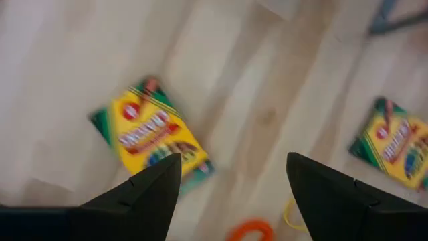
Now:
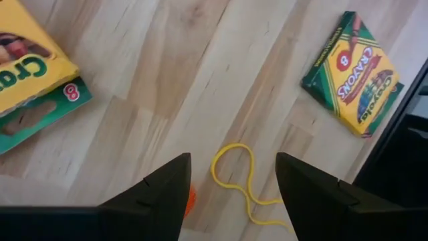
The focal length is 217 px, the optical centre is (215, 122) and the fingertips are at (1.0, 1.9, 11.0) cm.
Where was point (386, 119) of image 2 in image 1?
out of view
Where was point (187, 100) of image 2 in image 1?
[266, 167]
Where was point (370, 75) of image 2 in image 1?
[410, 141]
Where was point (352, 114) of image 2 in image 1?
[400, 171]
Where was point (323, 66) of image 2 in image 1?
[364, 136]
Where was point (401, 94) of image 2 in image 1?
out of view
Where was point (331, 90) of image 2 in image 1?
[374, 154]
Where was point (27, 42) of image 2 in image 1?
[187, 144]
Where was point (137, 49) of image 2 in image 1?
[237, 140]
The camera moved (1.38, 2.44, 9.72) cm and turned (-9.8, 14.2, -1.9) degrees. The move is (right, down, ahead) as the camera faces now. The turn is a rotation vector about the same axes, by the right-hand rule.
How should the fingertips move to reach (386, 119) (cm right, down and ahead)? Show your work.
In image 1: out of view, so can't triangulate
Depth ~ 24.9 cm
Right of the camera ~ 19.8 cm
Down from the camera ~ -0.3 cm
Offset = (right, down, depth) - fingertips = (19.8, -0.3, 24.9) - (1.0, 1.9, 11.0) = (18.8, -2.2, 13.9) cm
Is that point where the fingertips would close? no
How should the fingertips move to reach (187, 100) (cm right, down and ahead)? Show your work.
In image 1: (266, 167)
Lens distortion: small
With the camera's turn undone = (266, 167) rotated by (9.8, -14.2, 1.9) degrees = (210, 129)
Parallax in y = 129 - 100 = 29 px
Pixels from centre = 129 - 122 = 7 px
Depth = (focal length * move down - pixels from centre * move ahead) / parallax = (217 * 2.44 - 7 * 9.72) / 29 = (529.48 - 68.04) / 29 = 461.44 / 29 = 15.9 cm
Right of the camera = (x - centre x) * depth / focal length = (187 - 215) * 15.9 / 217 = -2.1 cm
Down from the camera = (y - centre y) * depth / focal length = (100 - 122) * 15.9 / 217 = -1.6 cm
Offset = (right, down, depth) - fingertips = (-2.1, -1.6, 15.9) - (1.0, 1.9, 11.0) = (-3.1, -3.5, 4.9) cm
Is that point where the fingertips would close? no
